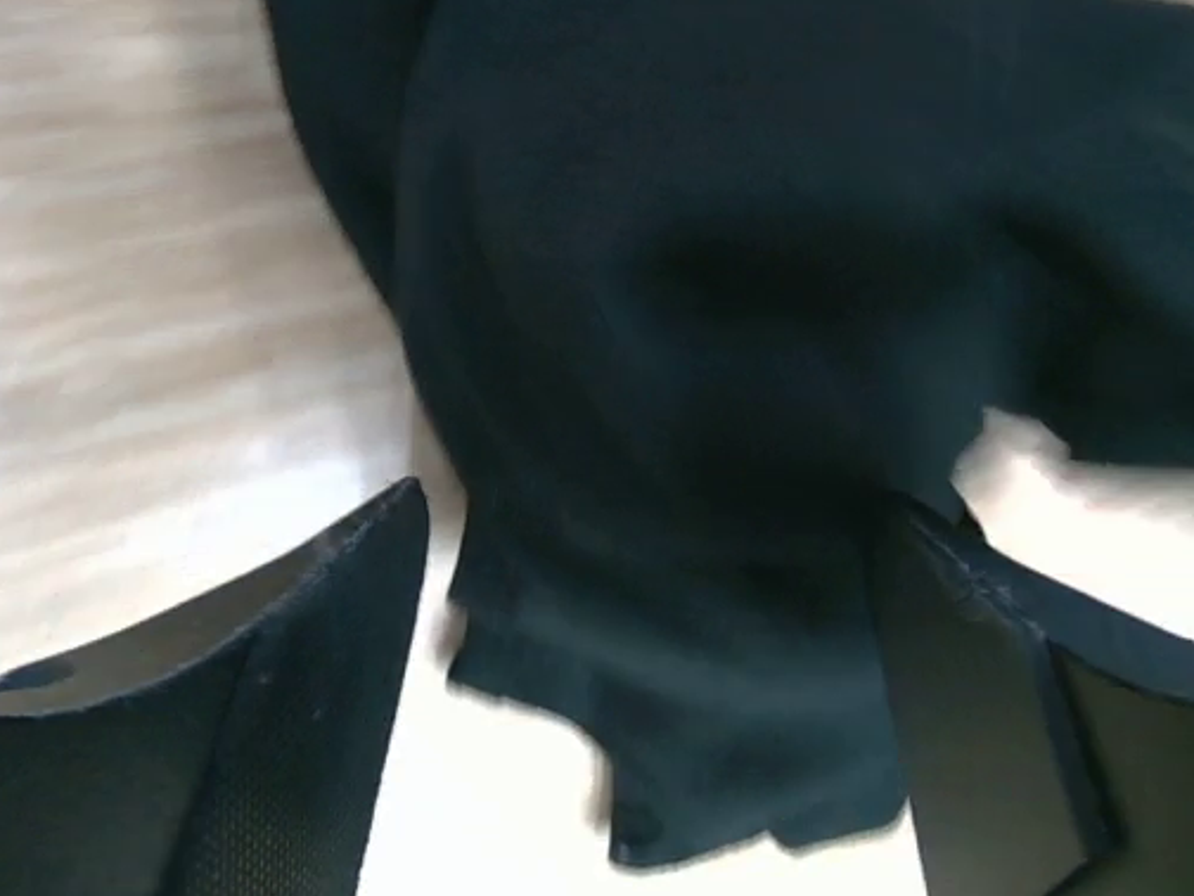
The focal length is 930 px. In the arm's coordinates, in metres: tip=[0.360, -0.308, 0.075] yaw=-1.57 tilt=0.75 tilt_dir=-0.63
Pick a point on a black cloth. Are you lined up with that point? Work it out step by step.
Black cloth: at (752, 148)
Spot straight below the gripper: (651, 503)
Gap right in the image ≈ 0.006 m
Gap up in the image ≈ 0.056 m
Image right, in the arm's axes = (cos(yaw), sin(yaw)) = (cos(-1.57), sin(-1.57)) = (0.001, -1.000)
Image up, in the arm's axes = (-sin(yaw), cos(yaw)) = (1.000, 0.001)
Move = gap right × image right + gap up × image up = 0.006 × (0.001, -1.000) + 0.056 × (1.000, 0.001) = (0.056, -0.006) m
Goal = tip + move = (0.360, -0.308) + (0.056, -0.006) = (0.416, -0.314) m
Distance to move = √(0.056² + (-0.006)²) = 0.056 m
Lined up (within 0.02 m)? 0.056 ≥ 0.02, so no
